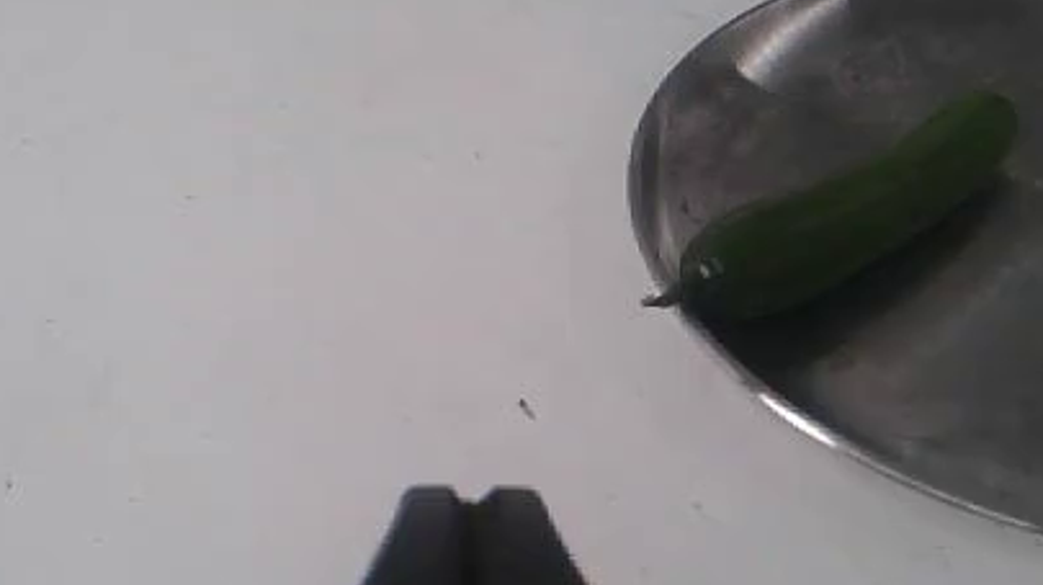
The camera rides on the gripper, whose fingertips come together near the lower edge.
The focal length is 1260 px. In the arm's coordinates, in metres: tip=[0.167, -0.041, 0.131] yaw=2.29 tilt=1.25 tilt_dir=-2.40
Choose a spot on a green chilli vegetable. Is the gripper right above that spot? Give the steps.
Green chilli vegetable: pixel (845, 212)
Where the gripper would land: below the image
Gap right in the image ~ 0.092 m
Gap up in the image ~ 0.188 m
Image right, in the arm's axes = (cos(yaw), sin(yaw)) = (cos(2.29), sin(2.29)) = (-0.659, 0.752)
Image up, in the arm's axes = (-sin(yaw), cos(yaw)) = (-0.752, -0.659)
Move = gap right * image right + gap up * image up = 0.092 * (-0.659, 0.752) + 0.188 * (-0.752, -0.659) = (-0.202, -0.055) m
Target = tip + move = (0.167, -0.041) + (-0.202, -0.055) = (-0.035, -0.096) m
Length of the move = sqrt((-0.202)**2 + (-0.055)**2) = 0.209 m
Lined up (within 0.02 m)? 0.209 >= 0.02, so no
